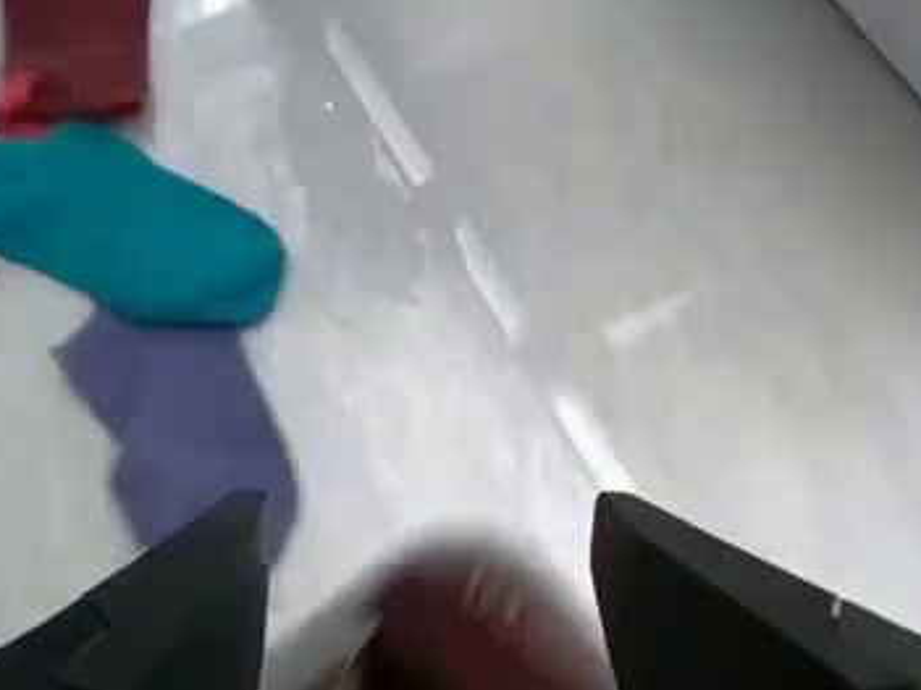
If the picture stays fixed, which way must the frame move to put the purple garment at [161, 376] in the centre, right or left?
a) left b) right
a
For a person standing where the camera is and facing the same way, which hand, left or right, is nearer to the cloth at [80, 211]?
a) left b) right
a
